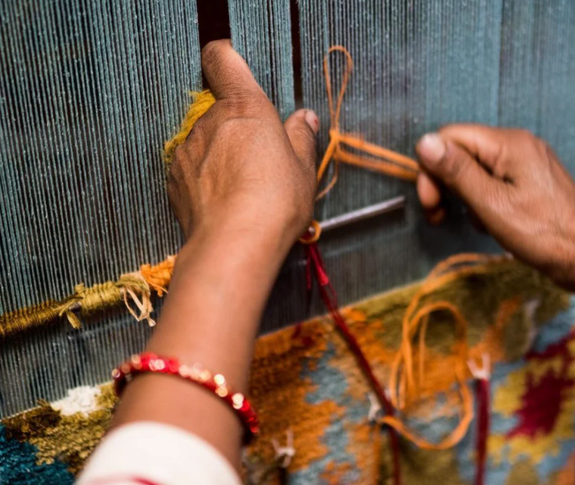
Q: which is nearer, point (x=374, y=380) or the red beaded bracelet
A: red beaded bracelet
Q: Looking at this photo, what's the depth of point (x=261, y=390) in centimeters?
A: 64.3
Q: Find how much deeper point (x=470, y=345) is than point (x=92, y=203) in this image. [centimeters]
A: 15.8
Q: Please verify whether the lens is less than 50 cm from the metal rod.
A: no
